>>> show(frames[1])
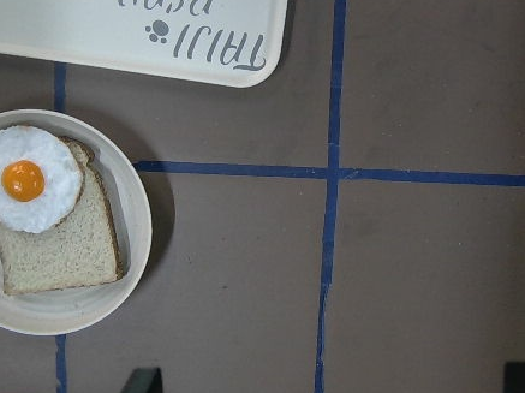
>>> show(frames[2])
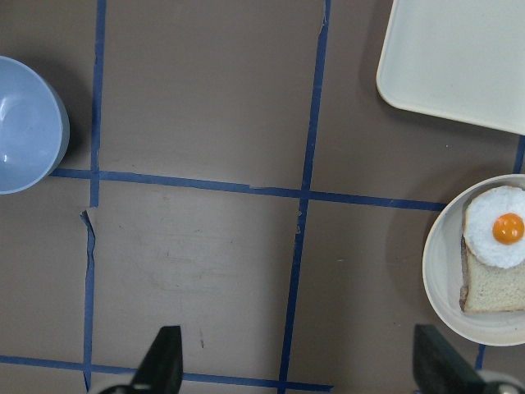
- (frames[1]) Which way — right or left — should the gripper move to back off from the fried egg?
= right
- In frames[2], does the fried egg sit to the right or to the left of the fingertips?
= right
